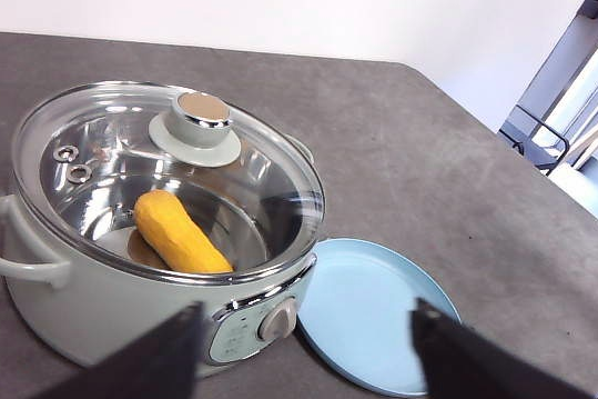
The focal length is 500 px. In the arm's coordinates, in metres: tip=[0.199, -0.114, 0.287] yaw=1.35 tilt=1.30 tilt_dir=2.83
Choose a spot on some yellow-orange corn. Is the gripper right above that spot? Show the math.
Yellow-orange corn: at (180, 235)
Going straight down, the gripper lands: below the image
Offset right in the image ≈ -0.047 m
Offset up in the image ≈ 0.227 m
Image right, in the arm's axes = (cos(yaw), sin(yaw)) = (cos(1.35), sin(1.35)) = (0.219, 0.976)
Image up, in the arm's axes = (-sin(yaw), cos(yaw)) = (-0.976, 0.219)
Move = offset right × image right + offset up × image up = -0.047 × (0.219, 0.976) + 0.227 × (-0.976, 0.219) = (-0.232, 0.004) m
New position = tip + move = (0.199, -0.114) + (-0.232, 0.004) = (-0.033, -0.110) m
Distance to move = √((-0.232)² + 0.004²) = 0.232 m
Lined up (within 0.02 m)? 0.232 ≥ 0.02, so no
